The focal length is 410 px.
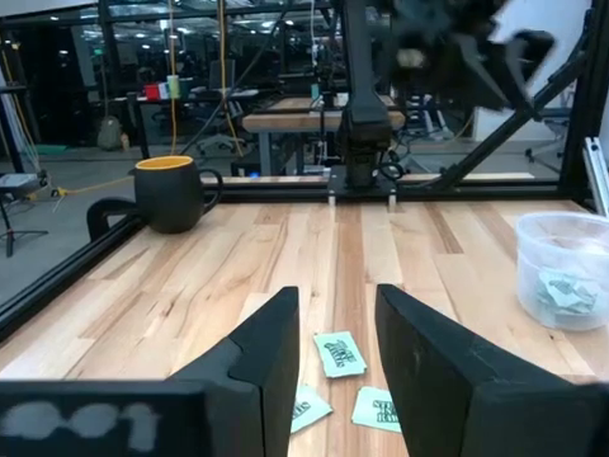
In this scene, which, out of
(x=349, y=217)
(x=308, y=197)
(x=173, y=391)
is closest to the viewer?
(x=173, y=391)

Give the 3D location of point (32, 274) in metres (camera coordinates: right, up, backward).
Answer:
(-1.557, -0.265, -2.326)

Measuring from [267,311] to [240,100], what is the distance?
10.662 feet

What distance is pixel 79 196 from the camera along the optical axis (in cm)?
368.1

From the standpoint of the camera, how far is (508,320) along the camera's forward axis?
15.63 inches

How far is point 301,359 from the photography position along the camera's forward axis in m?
0.355

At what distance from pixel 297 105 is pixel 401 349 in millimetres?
2041

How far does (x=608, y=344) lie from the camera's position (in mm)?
356

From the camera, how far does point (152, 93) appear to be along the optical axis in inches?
136.32

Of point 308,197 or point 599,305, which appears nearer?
point 599,305

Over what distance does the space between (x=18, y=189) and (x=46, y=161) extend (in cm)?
143.3

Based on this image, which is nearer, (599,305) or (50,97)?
(599,305)

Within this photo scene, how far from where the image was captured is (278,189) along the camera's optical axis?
779 mm

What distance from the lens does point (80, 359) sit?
0.369 m

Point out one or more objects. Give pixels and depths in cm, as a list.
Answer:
- yellow-and-black mug [170,191]: 61.1 cm

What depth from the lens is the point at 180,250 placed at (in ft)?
1.906

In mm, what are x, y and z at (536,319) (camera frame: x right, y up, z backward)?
(224, -88, -394)

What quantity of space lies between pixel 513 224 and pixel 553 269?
28.7cm
